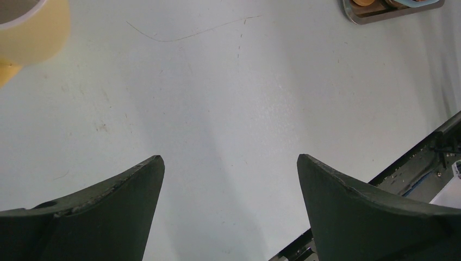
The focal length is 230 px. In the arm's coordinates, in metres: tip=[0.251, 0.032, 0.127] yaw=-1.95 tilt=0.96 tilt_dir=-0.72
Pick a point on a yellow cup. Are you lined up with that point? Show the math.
Yellow cup: at (34, 35)
Where the gripper would land, going straight down: (183, 149)
Error right in the image ≈ -0.109 m
Error up in the image ≈ 0.075 m
Image right, in the arm's axes = (cos(yaw), sin(yaw)) = (cos(-1.95), sin(-1.95)) = (-0.370, -0.929)
Image up, in the arm's axes = (-sin(yaw), cos(yaw)) = (0.929, -0.370)
Move = error right × image right + error up × image up = -0.109 × (-0.370, -0.929) + 0.075 × (0.929, -0.370) = (0.110, 0.074) m
Goal = tip + move = (0.251, 0.032) + (0.110, 0.074) = (0.361, 0.106) m
Length of the move = √(0.110² + 0.074²) = 0.133 m
Lined up (within 0.02 m)? 0.133 ≥ 0.02, so no
